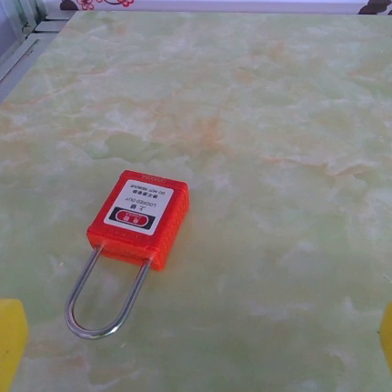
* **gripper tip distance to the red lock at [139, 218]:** 8.9 cm
